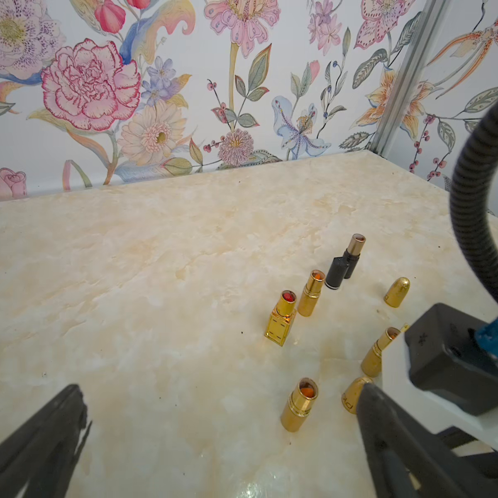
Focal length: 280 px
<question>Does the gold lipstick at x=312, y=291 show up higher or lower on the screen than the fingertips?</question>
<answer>higher</answer>
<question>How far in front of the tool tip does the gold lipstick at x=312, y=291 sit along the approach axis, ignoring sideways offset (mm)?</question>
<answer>around 203 millimetres</answer>
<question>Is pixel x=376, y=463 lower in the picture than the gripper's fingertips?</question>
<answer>yes</answer>
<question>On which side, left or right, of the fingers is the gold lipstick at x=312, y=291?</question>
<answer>right</answer>
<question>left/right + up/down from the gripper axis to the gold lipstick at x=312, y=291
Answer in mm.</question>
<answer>right 106 millimetres / down 106 millimetres</answer>
